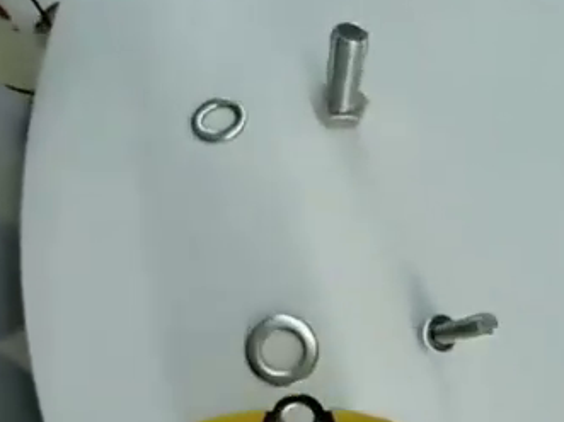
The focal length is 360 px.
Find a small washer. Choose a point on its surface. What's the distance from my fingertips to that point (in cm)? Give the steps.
Where the fingertips would meet: pixel (294, 419), depth ≈ 12.5 cm
Small washer: pixel (273, 324), depth ≈ 17.6 cm
Ahead = object depth − fingertip depth = 17.6 − 12.5 = 5.1 cm
Right of the fingertips ≈ -0.9 cm
Down from the fingertips ≈ -2.7 cm
Total distance = √(ahead² + right² + down²) = √(5.1² + (-0.9)² + (-2.7)²) = 5.8 cm
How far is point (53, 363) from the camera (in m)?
0.175
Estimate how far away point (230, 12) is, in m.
0.247
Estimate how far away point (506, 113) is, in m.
0.209
